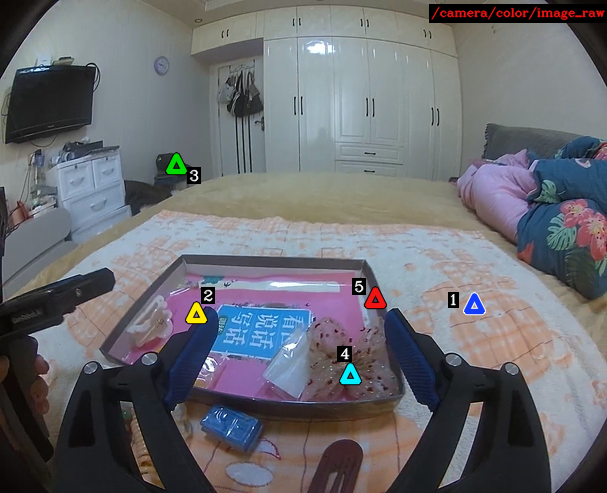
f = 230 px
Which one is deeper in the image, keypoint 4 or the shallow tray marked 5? the shallow tray marked 5
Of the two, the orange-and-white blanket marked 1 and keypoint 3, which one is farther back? keypoint 3
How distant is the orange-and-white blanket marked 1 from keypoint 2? 0.40 m
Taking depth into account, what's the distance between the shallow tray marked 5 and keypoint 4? 0.12 m
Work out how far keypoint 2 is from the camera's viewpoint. 0.28 m
